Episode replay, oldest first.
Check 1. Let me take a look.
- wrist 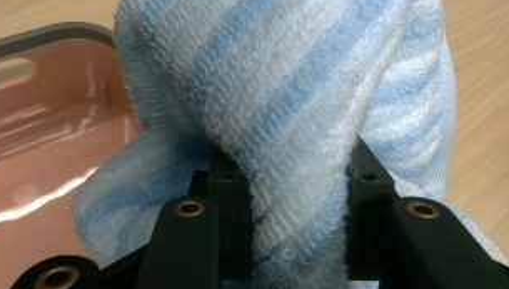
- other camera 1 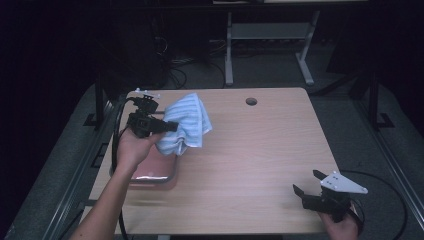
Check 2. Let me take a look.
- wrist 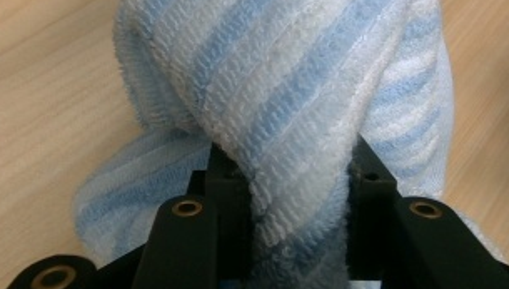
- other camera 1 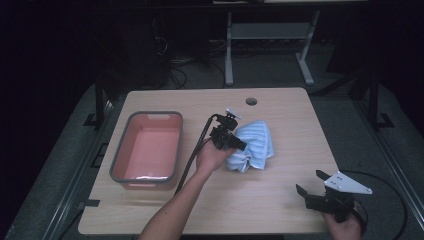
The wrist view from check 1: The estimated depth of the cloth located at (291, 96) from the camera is 3.2 inches.
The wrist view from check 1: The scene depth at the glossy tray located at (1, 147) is 10.5 inches.
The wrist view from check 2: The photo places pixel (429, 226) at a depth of 2.7 inches.
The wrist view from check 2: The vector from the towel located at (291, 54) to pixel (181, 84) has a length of 1.1 inches.
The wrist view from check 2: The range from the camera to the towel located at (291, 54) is 3.3 inches.
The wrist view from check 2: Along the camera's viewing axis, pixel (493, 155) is 9.9 inches out.
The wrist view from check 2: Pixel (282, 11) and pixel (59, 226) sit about 5.3 inches from each other.
